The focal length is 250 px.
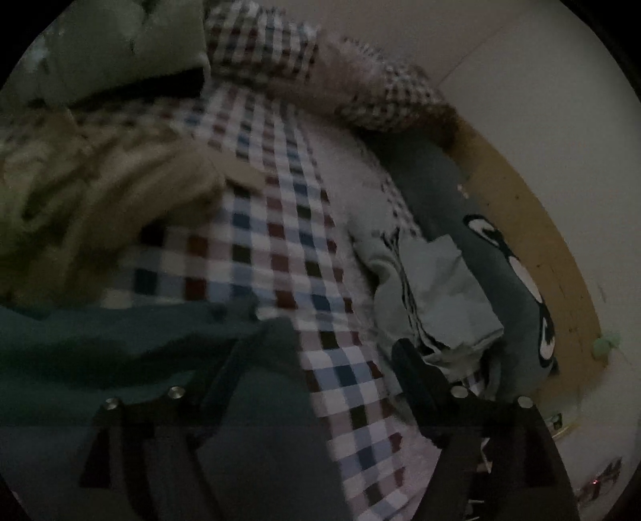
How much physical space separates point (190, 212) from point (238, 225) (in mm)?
65

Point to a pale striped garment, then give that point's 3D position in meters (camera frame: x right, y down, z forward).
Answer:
(436, 296), at (0.201, 0.030, 0.372)

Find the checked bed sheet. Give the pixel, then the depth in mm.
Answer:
(281,225), 320 mm

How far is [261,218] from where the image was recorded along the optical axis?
30.3 cm

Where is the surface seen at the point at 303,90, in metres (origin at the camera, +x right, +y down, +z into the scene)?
(-0.032, -0.521, 0.542)

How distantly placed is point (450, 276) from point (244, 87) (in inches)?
26.20

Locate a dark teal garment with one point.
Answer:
(119, 348)

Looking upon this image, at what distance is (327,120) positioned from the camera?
0.674m

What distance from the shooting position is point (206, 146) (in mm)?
300

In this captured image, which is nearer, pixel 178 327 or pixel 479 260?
pixel 178 327

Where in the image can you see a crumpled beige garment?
(101, 200)

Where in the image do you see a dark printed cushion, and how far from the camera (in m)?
[512,257], 0.516 m

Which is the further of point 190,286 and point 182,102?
point 182,102

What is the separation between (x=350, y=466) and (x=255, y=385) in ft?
0.414

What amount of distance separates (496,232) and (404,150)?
1.413 ft

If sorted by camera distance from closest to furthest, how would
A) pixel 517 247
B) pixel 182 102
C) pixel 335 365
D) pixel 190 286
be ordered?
1. pixel 190 286
2. pixel 335 365
3. pixel 182 102
4. pixel 517 247

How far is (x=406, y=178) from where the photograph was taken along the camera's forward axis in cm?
71.4

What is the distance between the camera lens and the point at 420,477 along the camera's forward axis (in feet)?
0.704

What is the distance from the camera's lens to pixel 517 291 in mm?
423

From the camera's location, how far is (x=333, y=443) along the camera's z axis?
0.191 metres

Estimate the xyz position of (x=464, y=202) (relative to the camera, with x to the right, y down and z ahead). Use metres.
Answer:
(0.454, -0.229, 0.623)

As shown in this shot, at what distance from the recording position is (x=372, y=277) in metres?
0.383
